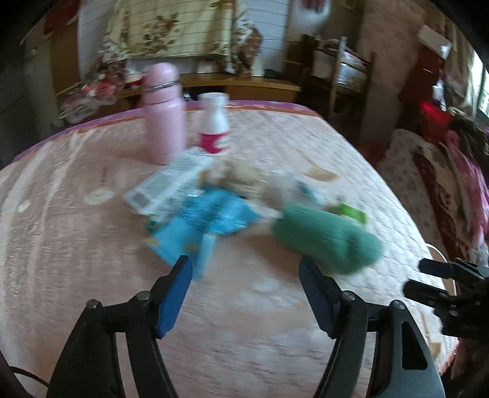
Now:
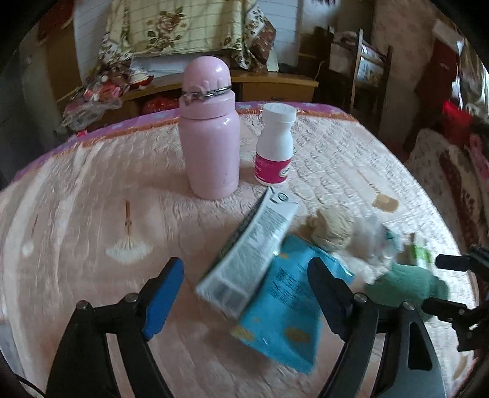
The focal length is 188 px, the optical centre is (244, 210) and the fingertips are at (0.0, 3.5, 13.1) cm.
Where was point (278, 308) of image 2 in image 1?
[182, 226]
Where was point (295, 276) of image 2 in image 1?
[206, 209]
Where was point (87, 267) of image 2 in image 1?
[67, 209]
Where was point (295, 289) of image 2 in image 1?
[203, 217]
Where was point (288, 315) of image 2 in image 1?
[190, 233]
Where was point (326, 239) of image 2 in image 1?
[233, 182]
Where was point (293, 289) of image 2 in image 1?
[202, 217]
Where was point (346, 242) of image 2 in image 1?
[256, 190]
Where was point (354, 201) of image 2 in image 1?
[286, 170]
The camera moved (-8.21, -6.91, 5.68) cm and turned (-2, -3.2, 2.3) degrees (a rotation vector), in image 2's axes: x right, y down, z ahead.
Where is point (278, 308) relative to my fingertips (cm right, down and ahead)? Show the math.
Match in image 1: (182, 226)
Lens distortion: too large to triangulate
Estimated depth ~ 14.3 cm
Right of the camera ~ 3.0 cm
Down from the camera ~ 8.4 cm
Offset = (right, down, depth) - fingertips = (3.0, 8.4, 14.3) - (0.0, 3.5, 13.1) = (3.0, 4.9, 1.2) cm
Would closing now pinch that exact spot? no
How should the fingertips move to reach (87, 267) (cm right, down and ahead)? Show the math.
Match in image 1: (67, 209)
Lens distortion: too large to triangulate
Estimated depth ~ 16.8 cm
Right of the camera ~ -19.9 cm
Down from the camera ~ 7.2 cm
Offset = (right, down, depth) - fingertips = (-19.9, 7.2, 16.8) - (0.0, 3.5, 13.1) = (-19.9, 3.7, 3.7) cm
Would closing now pinch that exact spot? no
